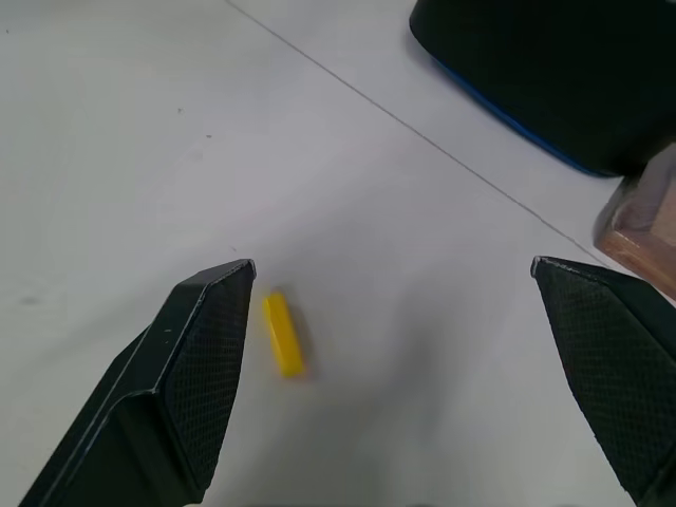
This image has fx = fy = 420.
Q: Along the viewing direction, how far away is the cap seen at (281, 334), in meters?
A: The depth is 0.172 meters.
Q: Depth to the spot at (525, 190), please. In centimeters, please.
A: 29.3 centimeters from the camera.
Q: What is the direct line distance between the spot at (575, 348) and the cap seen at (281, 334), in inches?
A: About 4.4 inches, straight-line.
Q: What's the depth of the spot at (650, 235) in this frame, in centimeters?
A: It's roughly 28.2 centimeters from the lens.
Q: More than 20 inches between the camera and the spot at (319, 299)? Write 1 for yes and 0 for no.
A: 0
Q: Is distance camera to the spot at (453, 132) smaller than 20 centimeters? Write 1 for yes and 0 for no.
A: 0
